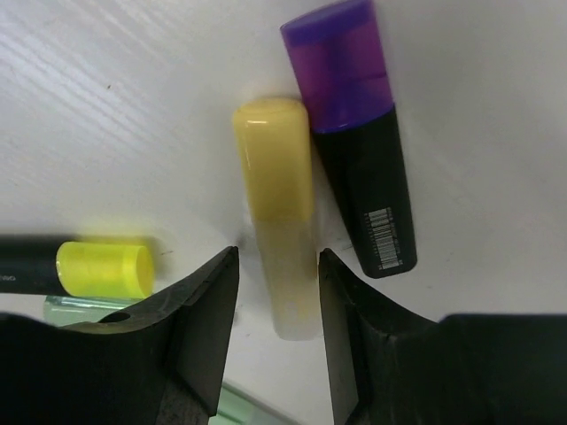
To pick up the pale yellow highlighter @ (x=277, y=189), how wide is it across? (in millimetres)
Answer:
23 millimetres
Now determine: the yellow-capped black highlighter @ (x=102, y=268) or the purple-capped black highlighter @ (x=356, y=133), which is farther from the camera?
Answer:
the yellow-capped black highlighter
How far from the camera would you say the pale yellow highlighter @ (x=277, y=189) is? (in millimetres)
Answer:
118 millimetres
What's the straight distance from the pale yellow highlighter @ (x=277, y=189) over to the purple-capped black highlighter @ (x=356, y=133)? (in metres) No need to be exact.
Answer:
0.03 metres
